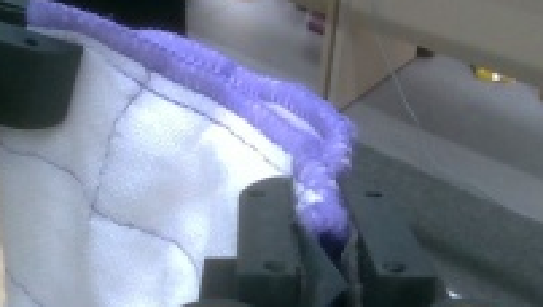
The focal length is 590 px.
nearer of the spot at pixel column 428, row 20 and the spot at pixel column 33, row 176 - the spot at pixel column 33, row 176
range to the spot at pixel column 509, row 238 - 1.49 metres
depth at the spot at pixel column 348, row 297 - 0.08 metres
